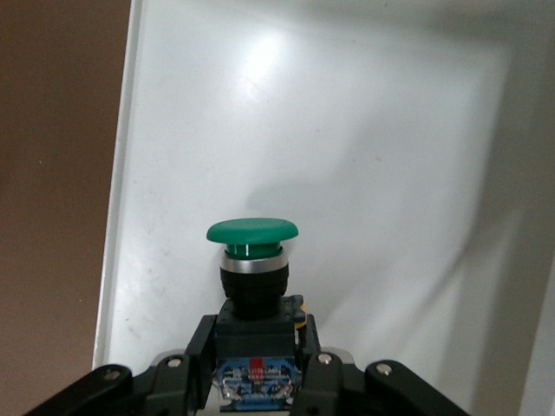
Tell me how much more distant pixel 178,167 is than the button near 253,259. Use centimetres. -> 4.0 centimeters
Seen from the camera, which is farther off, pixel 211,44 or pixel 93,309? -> Pixel 93,309
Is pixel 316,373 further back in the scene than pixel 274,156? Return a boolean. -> False
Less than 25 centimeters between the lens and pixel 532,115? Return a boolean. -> True
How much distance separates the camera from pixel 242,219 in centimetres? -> 15.4 centimeters
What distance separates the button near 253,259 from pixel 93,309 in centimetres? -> 20.2 centimeters
